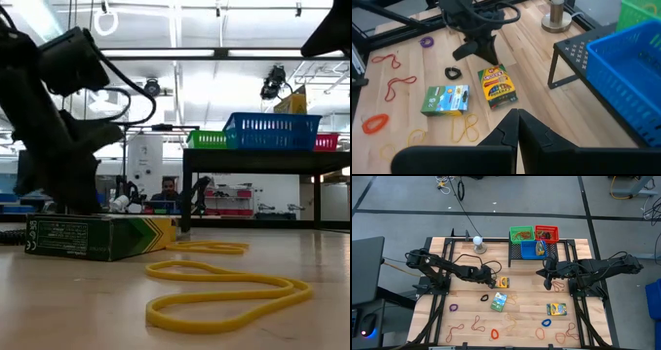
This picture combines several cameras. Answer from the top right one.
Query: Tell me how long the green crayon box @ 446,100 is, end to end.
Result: Approximately 0.113m.
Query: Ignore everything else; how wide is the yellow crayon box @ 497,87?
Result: Approximately 0.069m.
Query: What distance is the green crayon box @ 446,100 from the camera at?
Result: Somewhere near 0.379m.
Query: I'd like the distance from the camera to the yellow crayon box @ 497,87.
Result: 0.358m from the camera.
